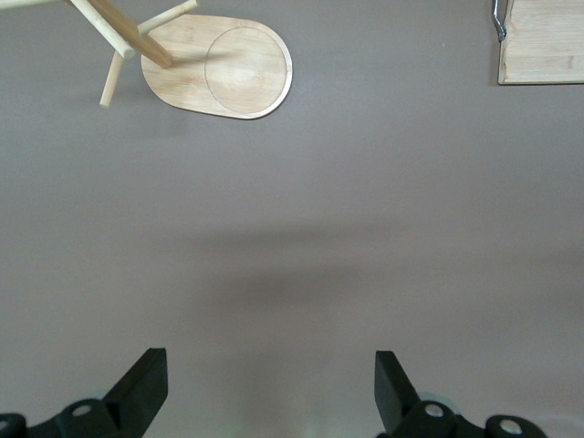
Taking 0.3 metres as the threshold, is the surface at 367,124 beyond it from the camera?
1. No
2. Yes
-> 2. Yes
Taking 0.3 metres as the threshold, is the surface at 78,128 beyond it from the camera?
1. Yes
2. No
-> 1. Yes
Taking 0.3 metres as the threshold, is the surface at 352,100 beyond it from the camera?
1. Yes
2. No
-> 1. Yes
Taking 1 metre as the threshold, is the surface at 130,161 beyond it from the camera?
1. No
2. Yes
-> 1. No
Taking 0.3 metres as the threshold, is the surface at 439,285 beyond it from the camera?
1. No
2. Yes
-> 2. Yes
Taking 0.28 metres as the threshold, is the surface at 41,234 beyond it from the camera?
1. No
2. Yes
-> 2. Yes
